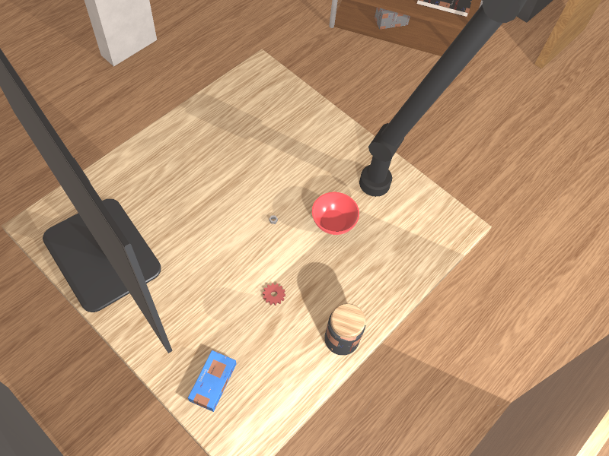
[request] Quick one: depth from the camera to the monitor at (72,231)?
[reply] Roughly 1.3 m from the viewpoint.
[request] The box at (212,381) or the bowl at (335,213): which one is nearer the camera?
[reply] The box sits closer.
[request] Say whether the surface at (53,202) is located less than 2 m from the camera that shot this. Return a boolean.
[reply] True
